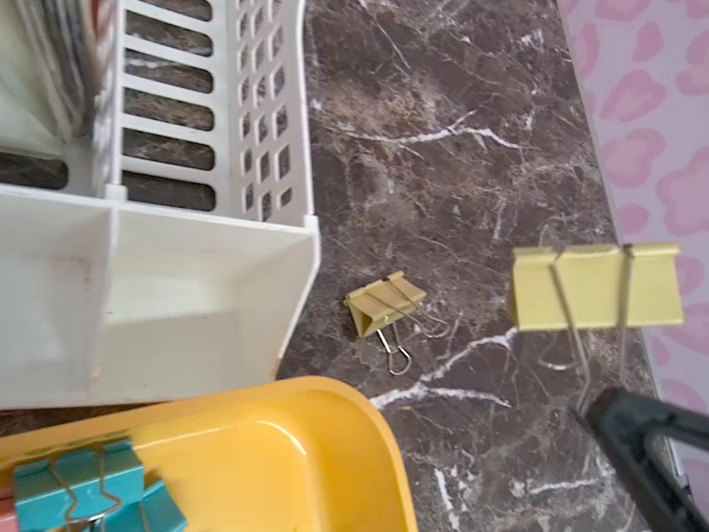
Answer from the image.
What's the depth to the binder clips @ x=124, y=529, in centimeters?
approx. 18.8 centimeters
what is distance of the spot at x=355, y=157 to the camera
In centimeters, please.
approx. 34.7 centimeters
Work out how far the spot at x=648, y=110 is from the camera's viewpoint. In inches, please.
approx. 23.8 inches
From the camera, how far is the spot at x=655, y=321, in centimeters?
approx. 18.5 centimeters
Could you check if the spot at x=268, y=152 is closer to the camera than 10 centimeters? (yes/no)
no
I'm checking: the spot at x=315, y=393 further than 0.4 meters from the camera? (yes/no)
no
